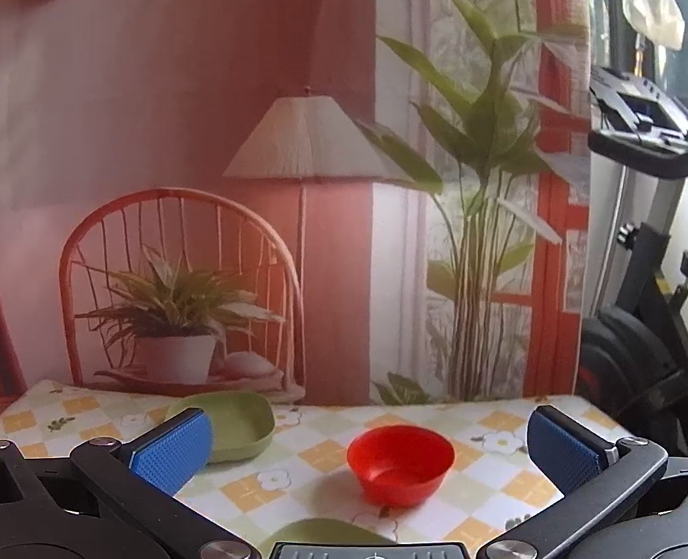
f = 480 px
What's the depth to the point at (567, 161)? 76.2 centimetres
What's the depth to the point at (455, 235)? 78.2 centimetres
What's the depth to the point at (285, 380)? 83.1 centimetres
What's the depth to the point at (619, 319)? 83.9 centimetres
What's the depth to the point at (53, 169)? 65.0 centimetres
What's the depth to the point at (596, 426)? 60.6 centimetres
